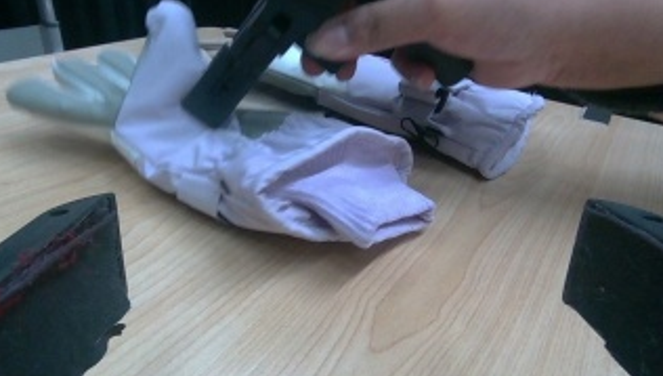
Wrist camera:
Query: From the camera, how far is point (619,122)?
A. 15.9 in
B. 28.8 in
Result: A
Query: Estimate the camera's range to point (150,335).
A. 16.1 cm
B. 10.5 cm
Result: A
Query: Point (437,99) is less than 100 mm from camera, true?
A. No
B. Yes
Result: A
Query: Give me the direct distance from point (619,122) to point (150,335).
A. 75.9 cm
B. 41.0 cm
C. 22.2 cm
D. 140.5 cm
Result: B
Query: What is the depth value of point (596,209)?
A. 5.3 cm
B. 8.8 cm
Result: B
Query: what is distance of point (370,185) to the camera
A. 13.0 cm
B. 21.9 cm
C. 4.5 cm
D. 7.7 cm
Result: B
